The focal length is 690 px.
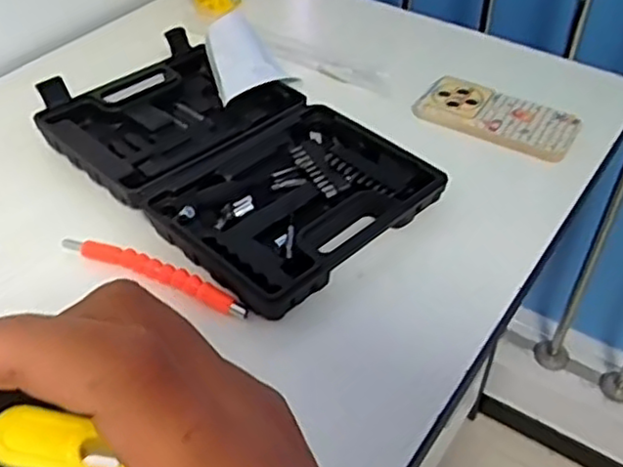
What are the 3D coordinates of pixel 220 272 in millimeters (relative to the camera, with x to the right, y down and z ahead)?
(-70, 30, 528)

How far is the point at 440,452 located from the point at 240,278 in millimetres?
904

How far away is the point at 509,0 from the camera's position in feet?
3.355

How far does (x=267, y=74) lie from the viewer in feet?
2.330

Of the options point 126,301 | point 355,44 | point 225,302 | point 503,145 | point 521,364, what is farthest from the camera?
point 521,364

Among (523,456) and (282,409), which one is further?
(523,456)

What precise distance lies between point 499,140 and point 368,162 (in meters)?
0.154

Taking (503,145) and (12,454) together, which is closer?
(12,454)

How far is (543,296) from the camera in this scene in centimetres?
129.1

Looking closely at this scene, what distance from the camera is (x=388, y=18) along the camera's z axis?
0.951m

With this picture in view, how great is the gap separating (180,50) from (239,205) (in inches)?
10.00

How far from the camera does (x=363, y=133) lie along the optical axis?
2.130 ft

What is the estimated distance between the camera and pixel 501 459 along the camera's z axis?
1.303 metres

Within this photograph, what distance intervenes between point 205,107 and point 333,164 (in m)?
0.184

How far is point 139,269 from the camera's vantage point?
0.545m

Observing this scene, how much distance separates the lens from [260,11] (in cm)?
101.2

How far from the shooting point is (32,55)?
31.67 inches

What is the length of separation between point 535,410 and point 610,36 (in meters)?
0.698

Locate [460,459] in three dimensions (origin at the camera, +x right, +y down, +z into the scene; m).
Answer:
(0.286, 0.435, 1.308)

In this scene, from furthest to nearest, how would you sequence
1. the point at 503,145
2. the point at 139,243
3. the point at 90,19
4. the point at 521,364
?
the point at 521,364, the point at 90,19, the point at 503,145, the point at 139,243

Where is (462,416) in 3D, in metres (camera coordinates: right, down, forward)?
(0.298, 0.363, 1.348)

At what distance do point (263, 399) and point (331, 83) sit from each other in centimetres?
62.4

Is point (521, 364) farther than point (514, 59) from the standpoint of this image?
Yes
